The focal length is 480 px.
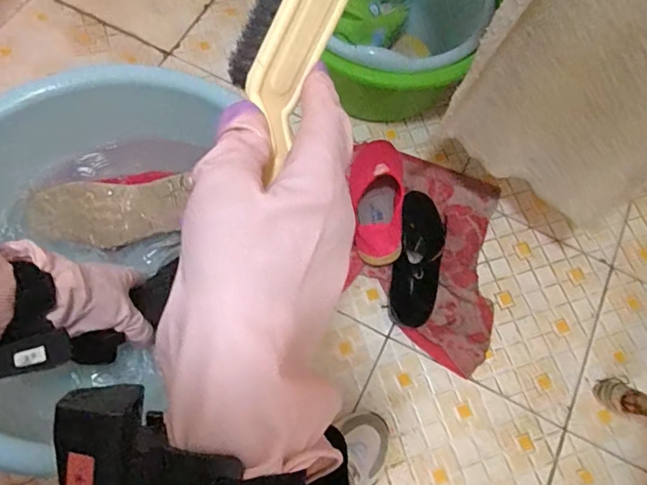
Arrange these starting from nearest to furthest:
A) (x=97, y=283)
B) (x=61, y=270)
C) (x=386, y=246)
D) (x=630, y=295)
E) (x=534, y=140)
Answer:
1. (x=61, y=270)
2. (x=97, y=283)
3. (x=534, y=140)
4. (x=386, y=246)
5. (x=630, y=295)

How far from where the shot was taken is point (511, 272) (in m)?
0.79

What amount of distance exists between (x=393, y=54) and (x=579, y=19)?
0.989 feet

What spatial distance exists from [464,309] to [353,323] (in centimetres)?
17.2

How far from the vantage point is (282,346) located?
0.17 metres

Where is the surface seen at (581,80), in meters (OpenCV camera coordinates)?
(0.270, -0.169, 0.505)

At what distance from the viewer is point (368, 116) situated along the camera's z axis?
0.86m

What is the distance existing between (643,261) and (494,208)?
10.16 inches

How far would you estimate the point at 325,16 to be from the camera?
247 mm

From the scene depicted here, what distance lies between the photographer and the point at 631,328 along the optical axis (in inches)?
29.93

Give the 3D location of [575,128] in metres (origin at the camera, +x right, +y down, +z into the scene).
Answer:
(0.302, -0.137, 0.579)

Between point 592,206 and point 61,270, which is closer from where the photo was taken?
point 61,270

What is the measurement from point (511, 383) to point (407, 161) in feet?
1.29

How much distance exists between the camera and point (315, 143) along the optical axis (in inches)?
8.04

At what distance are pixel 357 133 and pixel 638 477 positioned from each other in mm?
680

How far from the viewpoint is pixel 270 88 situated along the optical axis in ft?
0.80

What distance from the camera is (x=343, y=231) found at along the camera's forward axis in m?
0.20

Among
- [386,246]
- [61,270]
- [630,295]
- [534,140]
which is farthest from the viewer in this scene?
[630,295]

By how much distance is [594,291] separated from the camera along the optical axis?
78.3 centimetres

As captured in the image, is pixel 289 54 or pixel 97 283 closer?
pixel 289 54

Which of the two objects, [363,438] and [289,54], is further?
[363,438]

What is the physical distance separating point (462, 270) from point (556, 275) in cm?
16.3

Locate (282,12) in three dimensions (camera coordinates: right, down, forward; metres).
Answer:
(-0.020, -0.110, 0.231)
